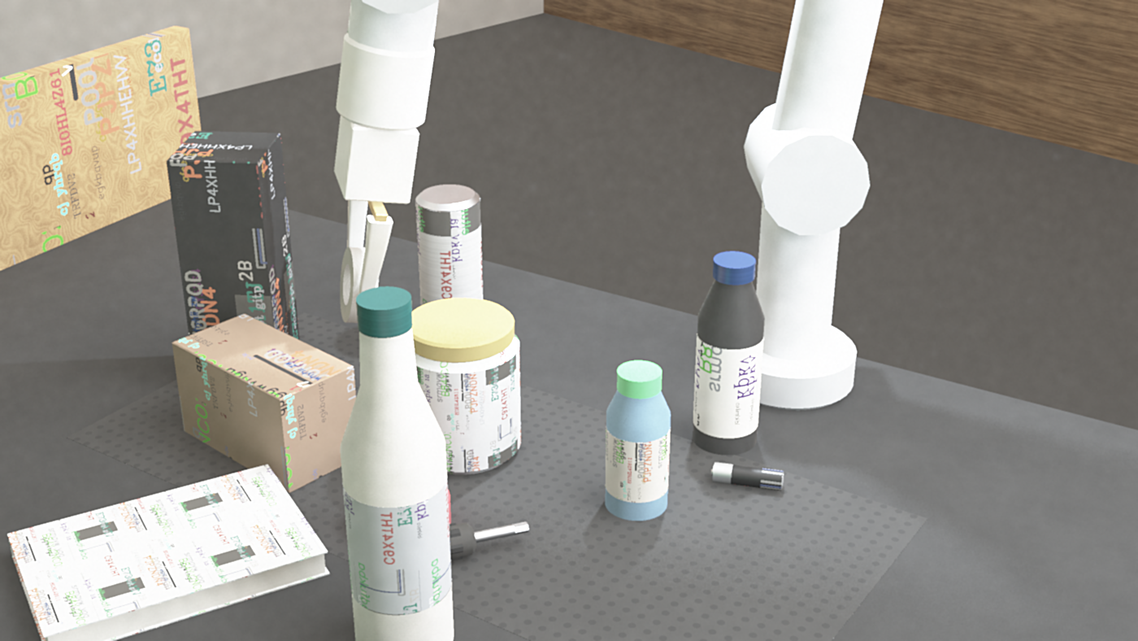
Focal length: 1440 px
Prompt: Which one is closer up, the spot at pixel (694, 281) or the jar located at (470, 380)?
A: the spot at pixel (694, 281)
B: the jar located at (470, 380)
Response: B

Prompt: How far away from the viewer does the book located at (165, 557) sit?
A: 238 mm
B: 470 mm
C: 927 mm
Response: C

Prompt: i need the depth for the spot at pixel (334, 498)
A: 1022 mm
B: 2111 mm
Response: A

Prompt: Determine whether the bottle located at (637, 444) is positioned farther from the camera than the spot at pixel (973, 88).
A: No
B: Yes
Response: A

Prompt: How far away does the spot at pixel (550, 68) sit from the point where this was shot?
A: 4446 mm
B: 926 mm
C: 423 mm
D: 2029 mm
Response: A

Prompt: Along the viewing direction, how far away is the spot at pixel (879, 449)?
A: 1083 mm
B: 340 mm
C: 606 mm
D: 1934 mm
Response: A

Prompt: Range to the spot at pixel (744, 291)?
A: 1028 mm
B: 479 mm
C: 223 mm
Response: A

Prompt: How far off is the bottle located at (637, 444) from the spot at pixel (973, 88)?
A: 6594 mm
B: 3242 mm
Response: B

